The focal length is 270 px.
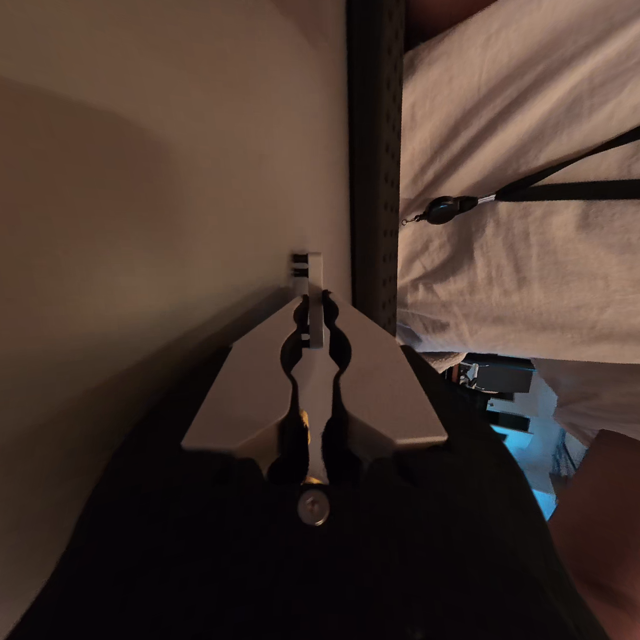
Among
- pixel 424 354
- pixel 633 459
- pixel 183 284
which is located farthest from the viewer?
pixel 424 354

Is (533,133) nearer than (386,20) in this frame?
No

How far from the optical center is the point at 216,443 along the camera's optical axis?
64 millimetres

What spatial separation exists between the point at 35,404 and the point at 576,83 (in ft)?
1.320

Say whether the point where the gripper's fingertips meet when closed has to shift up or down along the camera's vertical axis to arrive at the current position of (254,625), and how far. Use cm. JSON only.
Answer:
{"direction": "down", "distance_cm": 5.7}

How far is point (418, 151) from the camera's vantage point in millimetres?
304

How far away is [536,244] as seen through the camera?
264mm

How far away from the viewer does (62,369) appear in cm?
6.6

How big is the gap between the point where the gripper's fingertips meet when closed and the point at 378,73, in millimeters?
172

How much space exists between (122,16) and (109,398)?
102mm

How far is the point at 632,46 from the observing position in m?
0.214

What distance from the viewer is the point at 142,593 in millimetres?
40

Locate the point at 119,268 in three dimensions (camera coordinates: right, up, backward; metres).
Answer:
(-0.056, 0.014, -0.075)

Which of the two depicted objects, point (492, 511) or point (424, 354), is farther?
point (424, 354)

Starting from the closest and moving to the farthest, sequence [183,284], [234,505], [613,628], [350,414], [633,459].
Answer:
[234,505] → [350,414] → [183,284] → [613,628] → [633,459]

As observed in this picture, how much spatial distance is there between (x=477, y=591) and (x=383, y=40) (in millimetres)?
282

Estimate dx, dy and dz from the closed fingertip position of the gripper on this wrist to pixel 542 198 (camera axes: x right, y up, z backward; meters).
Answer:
(0.208, 0.099, -0.098)

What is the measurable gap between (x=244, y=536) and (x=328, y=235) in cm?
17.0

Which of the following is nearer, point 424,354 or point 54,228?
point 54,228

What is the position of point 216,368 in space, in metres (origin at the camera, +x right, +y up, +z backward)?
(-0.033, -0.015, -0.085)

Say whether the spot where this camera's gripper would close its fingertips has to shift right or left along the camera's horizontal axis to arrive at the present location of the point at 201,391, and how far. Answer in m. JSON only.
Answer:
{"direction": "left", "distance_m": 0.034}

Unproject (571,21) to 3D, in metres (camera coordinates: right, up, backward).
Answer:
(0.213, 0.252, -0.227)

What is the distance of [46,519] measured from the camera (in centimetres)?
6.5

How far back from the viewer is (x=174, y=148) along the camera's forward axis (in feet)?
0.281

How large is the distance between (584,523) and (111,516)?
1.179 ft

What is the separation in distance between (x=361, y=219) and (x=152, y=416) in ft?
0.637

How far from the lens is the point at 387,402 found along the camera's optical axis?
0.245ft
